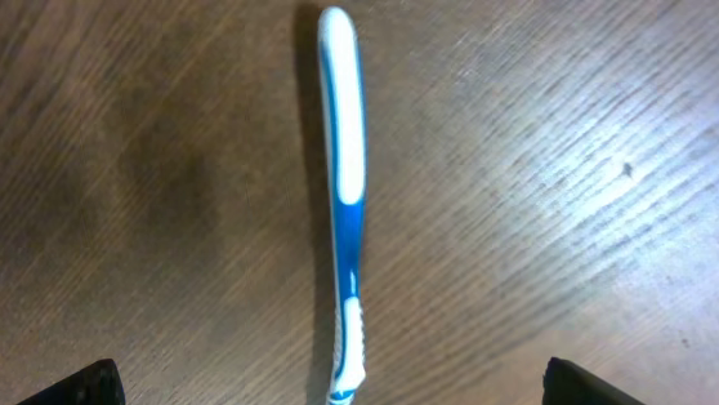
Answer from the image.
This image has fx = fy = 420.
1. Give the horizontal offset in the image from the fingertips to the blue-and-white toothbrush. Answer in mm.
right: 4 millimetres
2. The blue-and-white toothbrush: still ahead of the fingertips after they advance 80 millimetres in the direction they face? Return a boolean.
false
